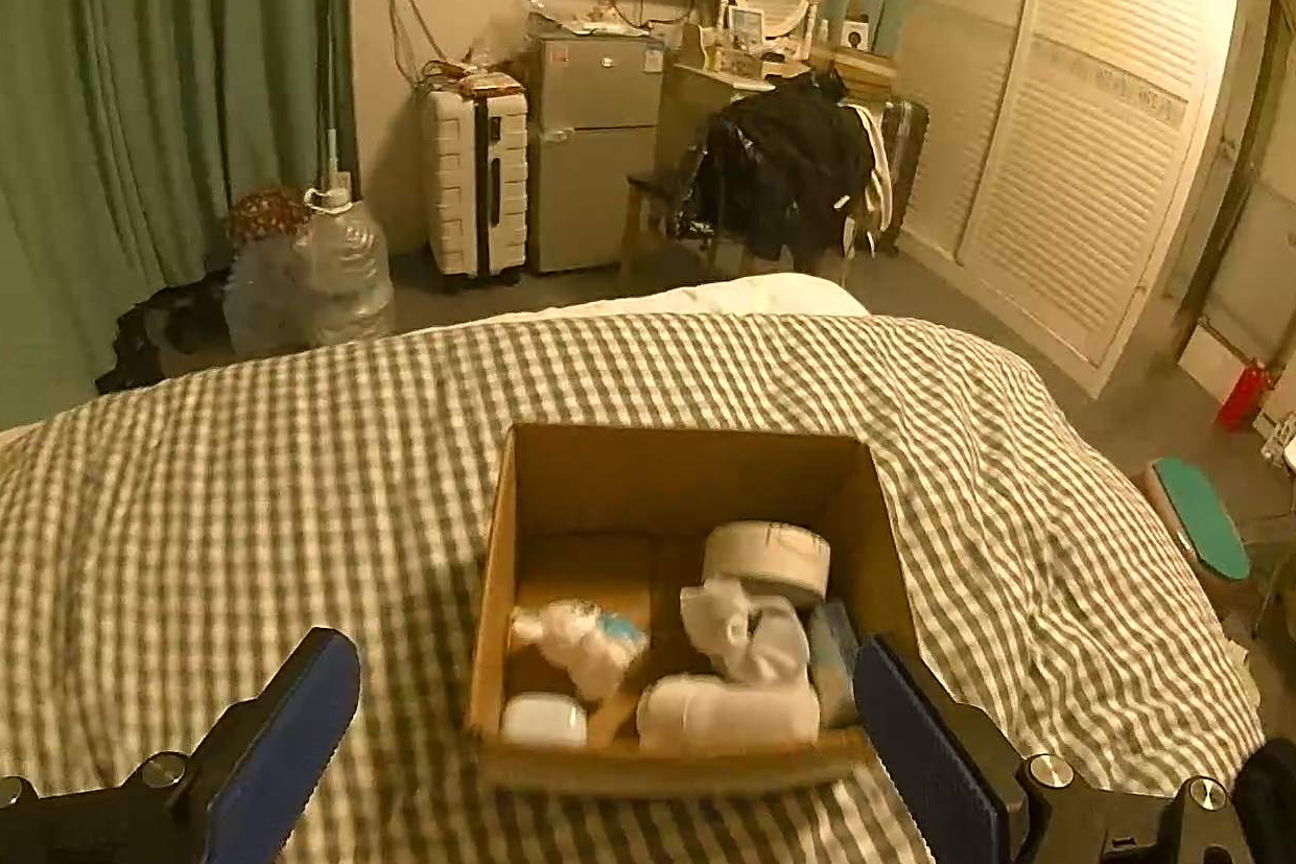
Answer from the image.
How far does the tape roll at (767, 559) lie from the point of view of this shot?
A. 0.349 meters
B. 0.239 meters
A. 0.349 meters
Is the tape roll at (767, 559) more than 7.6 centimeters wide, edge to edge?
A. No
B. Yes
A. No
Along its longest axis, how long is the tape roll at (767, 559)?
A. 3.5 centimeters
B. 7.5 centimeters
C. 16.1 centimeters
B. 7.5 centimeters
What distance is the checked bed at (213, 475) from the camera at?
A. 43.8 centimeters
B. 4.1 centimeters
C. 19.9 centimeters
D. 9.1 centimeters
A. 43.8 centimeters
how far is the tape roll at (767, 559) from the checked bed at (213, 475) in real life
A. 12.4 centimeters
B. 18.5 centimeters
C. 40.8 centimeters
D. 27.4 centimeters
C. 40.8 centimeters
